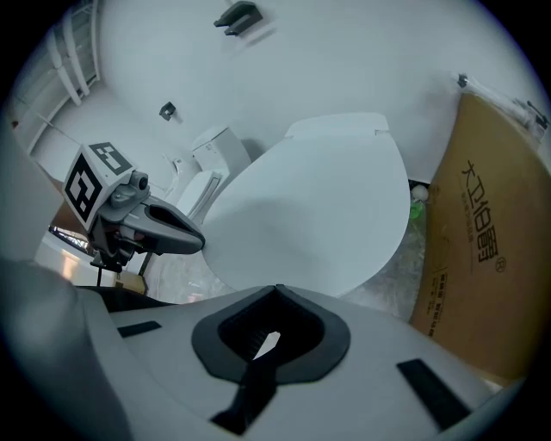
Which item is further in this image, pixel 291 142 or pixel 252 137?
pixel 252 137

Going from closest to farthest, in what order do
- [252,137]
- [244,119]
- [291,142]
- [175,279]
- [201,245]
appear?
[201,245], [291,142], [244,119], [252,137], [175,279]

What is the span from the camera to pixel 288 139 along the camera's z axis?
1.532 ft

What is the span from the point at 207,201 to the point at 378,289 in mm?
1035

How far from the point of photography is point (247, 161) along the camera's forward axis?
87.1cm

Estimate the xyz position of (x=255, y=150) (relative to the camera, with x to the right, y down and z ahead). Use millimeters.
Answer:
(-171, -603, 1005)

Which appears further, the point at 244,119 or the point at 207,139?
the point at 244,119

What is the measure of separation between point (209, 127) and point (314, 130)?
102.8 cm

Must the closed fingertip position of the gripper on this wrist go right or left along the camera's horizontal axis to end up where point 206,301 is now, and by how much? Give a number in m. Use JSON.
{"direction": "left", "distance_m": 0.037}

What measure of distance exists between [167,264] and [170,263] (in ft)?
0.38

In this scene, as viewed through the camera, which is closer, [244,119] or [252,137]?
[244,119]

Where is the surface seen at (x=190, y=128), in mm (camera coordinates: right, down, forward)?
(-876, -963, 1029)

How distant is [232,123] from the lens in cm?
81.9

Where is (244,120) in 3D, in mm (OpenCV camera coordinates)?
(-213, -707, 755)

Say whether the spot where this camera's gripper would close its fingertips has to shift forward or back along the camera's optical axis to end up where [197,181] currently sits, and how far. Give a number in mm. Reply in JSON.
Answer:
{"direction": "forward", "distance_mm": 697}

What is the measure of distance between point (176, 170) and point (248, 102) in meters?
1.30

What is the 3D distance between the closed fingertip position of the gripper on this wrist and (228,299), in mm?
38

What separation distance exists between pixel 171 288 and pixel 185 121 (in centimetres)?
176.9

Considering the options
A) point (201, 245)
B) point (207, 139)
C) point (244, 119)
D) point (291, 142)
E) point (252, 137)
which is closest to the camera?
point (201, 245)

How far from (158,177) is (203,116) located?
1487 mm

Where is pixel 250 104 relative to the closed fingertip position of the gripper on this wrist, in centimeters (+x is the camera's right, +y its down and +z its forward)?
(-14.4, -77.1, 52.2)

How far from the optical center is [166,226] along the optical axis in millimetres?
132

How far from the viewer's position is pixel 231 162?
2.534 ft

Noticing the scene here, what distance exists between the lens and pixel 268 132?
2.575 feet

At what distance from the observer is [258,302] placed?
78mm

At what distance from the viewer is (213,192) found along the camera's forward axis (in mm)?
743

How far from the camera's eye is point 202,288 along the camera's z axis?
0.94 meters
